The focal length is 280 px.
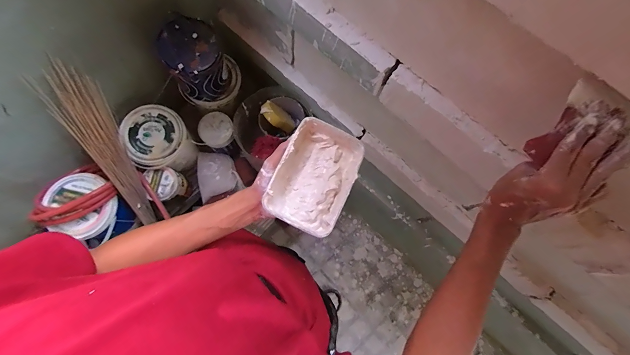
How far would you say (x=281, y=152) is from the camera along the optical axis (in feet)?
1.45

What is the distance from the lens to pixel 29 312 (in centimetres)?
20.3

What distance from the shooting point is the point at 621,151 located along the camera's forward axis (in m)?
0.31

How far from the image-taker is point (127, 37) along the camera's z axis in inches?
27.08

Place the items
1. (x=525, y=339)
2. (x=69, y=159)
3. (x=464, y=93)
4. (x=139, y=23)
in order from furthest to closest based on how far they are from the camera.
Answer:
(x=525, y=339)
(x=69, y=159)
(x=139, y=23)
(x=464, y=93)

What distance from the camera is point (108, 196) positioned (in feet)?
2.47

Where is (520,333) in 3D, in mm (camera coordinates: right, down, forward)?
(891, 677, 1226)

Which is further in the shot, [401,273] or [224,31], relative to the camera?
[401,273]

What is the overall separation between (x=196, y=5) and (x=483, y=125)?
2.444 ft

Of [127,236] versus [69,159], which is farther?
[69,159]

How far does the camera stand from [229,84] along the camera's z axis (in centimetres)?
84.8

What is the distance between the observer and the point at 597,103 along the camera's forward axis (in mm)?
309

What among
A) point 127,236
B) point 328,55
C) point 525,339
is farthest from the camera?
point 525,339

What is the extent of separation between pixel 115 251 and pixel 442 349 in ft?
1.46

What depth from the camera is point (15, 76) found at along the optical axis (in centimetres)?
57.2

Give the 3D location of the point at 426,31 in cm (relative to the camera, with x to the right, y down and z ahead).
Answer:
(18.8, -24.5, 47.7)

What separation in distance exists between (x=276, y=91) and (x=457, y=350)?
764mm

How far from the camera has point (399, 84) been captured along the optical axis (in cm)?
51.1

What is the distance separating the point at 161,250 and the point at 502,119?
57.3 cm

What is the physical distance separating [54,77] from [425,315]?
846mm

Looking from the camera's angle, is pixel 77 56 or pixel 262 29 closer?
pixel 77 56

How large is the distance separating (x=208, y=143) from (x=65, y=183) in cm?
37.8

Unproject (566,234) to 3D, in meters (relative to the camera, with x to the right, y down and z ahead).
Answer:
(0.441, 0.100, 0.496)
